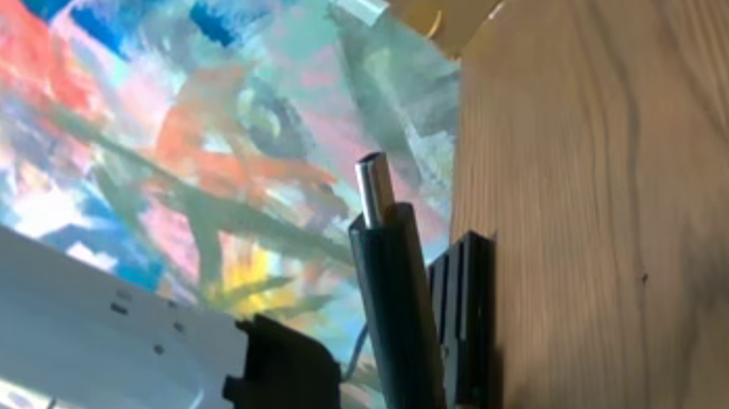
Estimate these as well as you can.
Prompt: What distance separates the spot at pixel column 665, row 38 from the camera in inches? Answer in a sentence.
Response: The camera is 17.4 in from the spot at pixel column 665, row 38.

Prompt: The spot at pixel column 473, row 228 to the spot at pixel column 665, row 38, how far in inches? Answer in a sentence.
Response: It comes to 8.4 in.

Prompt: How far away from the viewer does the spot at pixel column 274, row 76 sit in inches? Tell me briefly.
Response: 35.6 in or so.

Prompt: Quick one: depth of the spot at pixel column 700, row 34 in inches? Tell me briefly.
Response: Approximately 16.1 in.

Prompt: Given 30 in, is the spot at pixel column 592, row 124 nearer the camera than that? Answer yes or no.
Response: yes

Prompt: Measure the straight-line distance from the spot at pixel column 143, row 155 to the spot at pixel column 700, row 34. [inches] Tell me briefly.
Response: Around 32.3 in, point to point.

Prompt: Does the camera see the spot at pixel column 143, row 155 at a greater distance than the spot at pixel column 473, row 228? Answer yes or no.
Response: yes

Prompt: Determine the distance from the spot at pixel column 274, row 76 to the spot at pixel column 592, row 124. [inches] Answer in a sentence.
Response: It comes to 20.6 in.

